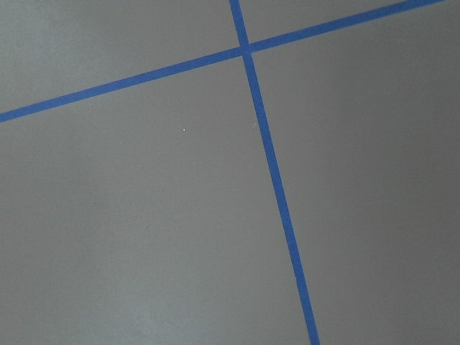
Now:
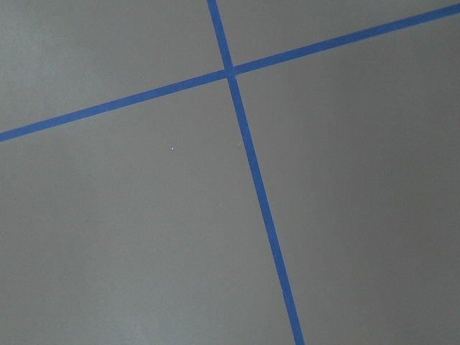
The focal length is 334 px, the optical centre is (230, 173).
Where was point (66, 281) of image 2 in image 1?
[73, 265]
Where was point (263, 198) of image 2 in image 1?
[278, 182]
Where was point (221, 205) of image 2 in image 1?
[234, 189]
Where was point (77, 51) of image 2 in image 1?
[86, 26]
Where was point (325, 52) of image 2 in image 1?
[346, 30]
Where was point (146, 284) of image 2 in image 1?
[155, 269]
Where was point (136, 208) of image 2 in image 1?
[146, 191]
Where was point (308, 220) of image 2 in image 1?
[325, 206]
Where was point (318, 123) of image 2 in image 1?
[337, 104]
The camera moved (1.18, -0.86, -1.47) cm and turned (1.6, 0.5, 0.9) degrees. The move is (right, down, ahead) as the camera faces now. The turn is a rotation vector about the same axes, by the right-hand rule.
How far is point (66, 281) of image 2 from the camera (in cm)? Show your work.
Match in image 1: (73, 265)
Lens distortion: small
Without the rotation = (73, 265) rotated by (-1.6, -0.5, -0.9) degrees = (70, 278)
Disparity in x = 70 − 66 = 4 px, too small to triangulate
Depth by eye ≈ 40.5 cm
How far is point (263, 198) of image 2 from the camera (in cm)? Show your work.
Match in image 1: (278, 182)
Lens distortion: small
Without the rotation = (278, 182) rotated by (-1.6, -0.5, -0.9) degrees = (275, 191)
Disparity in x = 275 − 263 = 12 px
Pixels from centre = 275 − 230 = 45 px
Depth = (focal length × move right − pixels from centre × move ahead) / disparity = (334 × 1.18 − 45 × (-1.47)) / 12 = (394.12 − (-66.15)) / 12 = 460.27 / 12 = 38.4 cm
